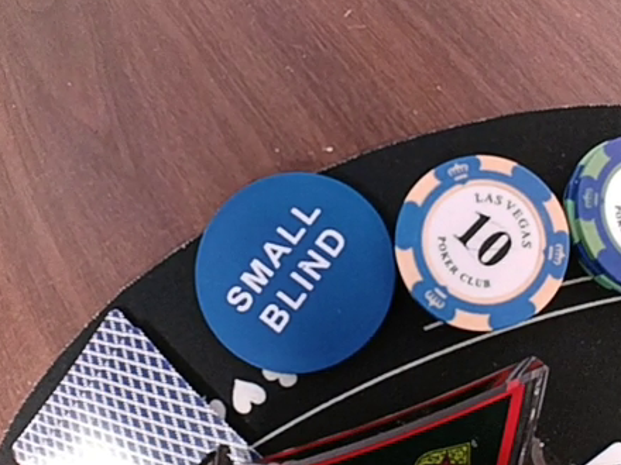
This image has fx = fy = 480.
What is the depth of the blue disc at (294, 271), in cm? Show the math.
True size ~ 4.8 cm
Endpoints: (294, 174), (294, 372)
Size in pixels = 372 - 174 = 198 px
Depth = focal length * true size / size in pixels = 480 * 4.8 / 198 = 11.6 cm
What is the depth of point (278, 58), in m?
0.133
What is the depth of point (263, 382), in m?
0.109
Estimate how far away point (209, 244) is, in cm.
11.3
